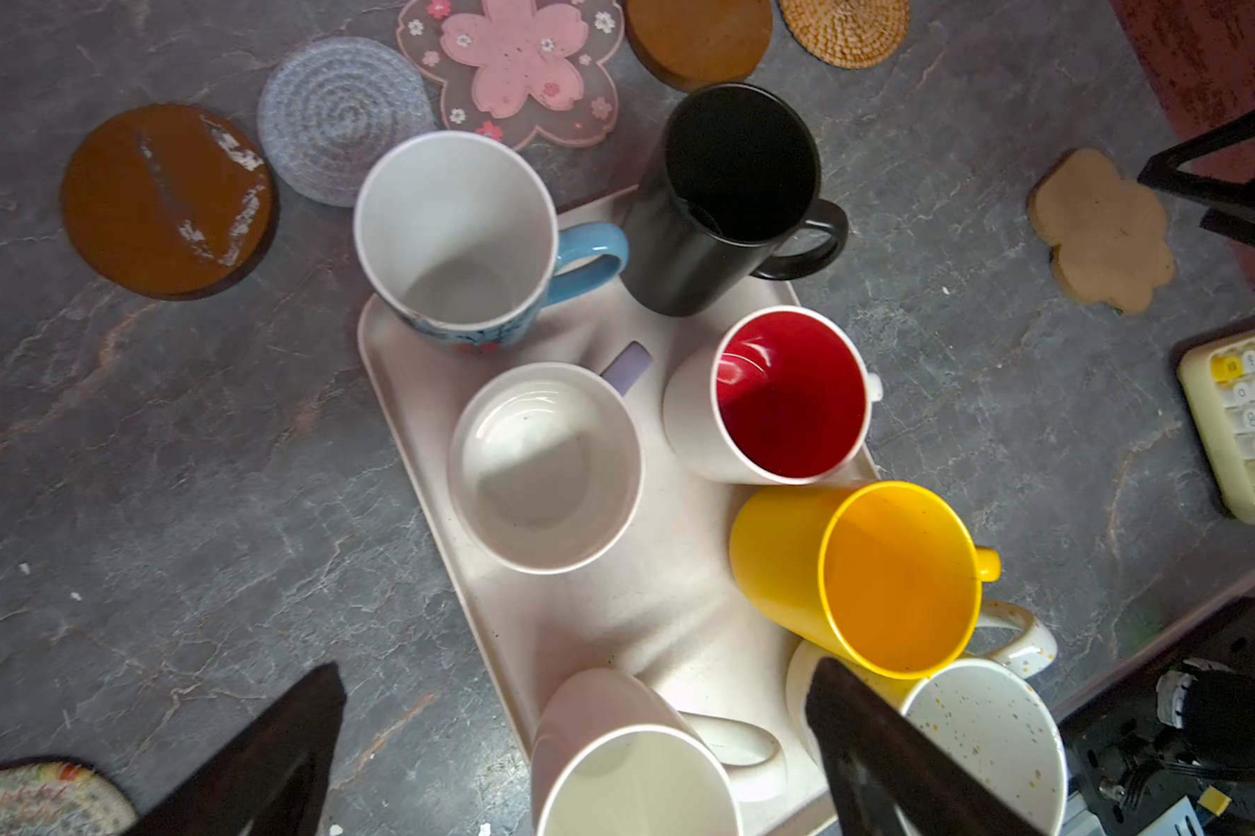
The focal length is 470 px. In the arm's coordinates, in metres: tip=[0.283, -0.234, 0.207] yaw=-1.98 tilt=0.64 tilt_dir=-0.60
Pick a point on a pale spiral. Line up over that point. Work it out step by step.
Pale spiral: pixel (344, 120)
Going straight down, the gripper lands at: (531, 560)
Error right in the image ≈ -0.120 m
Error up in the image ≈ 0.256 m
Image right, in the arm's axes = (cos(yaw), sin(yaw)) = (cos(-1.98), sin(-1.98)) = (-0.398, -0.917)
Image up, in the arm's axes = (-sin(yaw), cos(yaw)) = (0.917, -0.398)
Move = error right × image right + error up × image up = -0.120 × (-0.398, -0.917) + 0.256 × (0.917, -0.398) = (0.283, 0.008) m
Goal = tip + move = (0.283, -0.234) + (0.283, 0.008) = (0.566, -0.226) m
Distance to move = √(0.283² + 0.008²) = 0.283 m
Lined up before the move (within 0.02 m)? 0.283 ≥ 0.02, so no
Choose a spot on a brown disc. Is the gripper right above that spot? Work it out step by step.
Brown disc: pixel (166, 201)
Going straight down, the gripper lands at: (531, 560)
Error right in the image ≈ -0.213 m
Error up in the image ≈ 0.194 m
Image right, in the arm's axes = (cos(yaw), sin(yaw)) = (cos(-1.98), sin(-1.98)) = (-0.398, -0.917)
Image up, in the arm's axes = (-sin(yaw), cos(yaw)) = (0.917, -0.398)
Move = error right × image right + error up × image up = -0.213 × (-0.398, -0.917) + 0.194 × (0.917, -0.398) = (0.263, 0.118) m
Goal = tip + move = (0.283, -0.234) + (0.263, 0.118) = (0.546, -0.116) m
Distance to move = √(0.263² + 0.118²) = 0.288 m
Lined up (within 0.02 m)? 0.288 ≥ 0.02, so no
